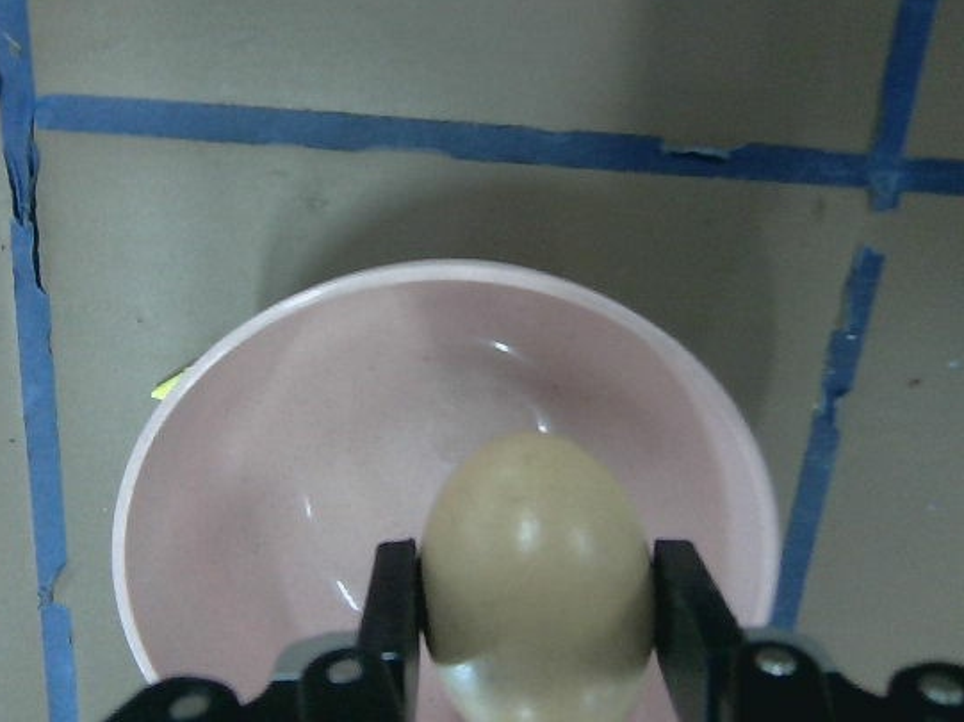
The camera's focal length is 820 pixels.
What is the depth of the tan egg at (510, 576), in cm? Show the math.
True size ~ 3.9 cm
Opposite edges: (423, 576), (651, 576)
Apparent size = 651 - 423 = 228 px
Distance = focal length * true size / apparent size = 820 * 3.9 / 228 = 14.0 cm
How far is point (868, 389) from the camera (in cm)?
26.4
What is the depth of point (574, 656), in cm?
13.3
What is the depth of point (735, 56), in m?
0.237
